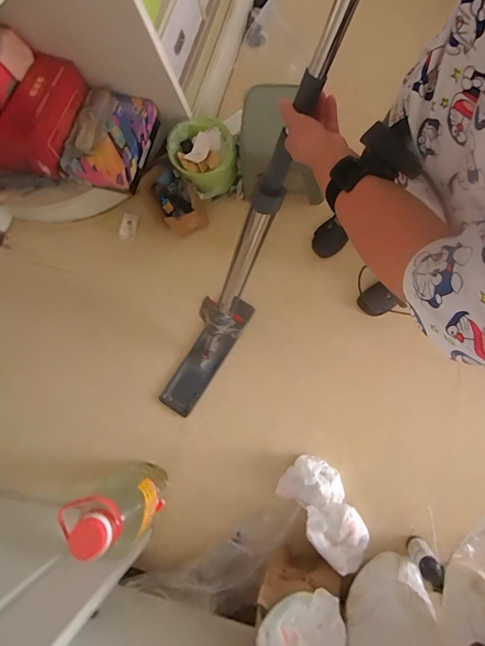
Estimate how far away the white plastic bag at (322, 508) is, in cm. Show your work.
Opposite edges: (293, 463), (361, 563)
Physical span ≈ 35.9 cm
Span in the image = sqrt((361 - 293)^2 + (563 - 463)^2) = 121 px
Focal length ≈ 380 px
Distance = focal length * physical span / span in the image = 380 * 35.9 / 121 = 112.7 cm
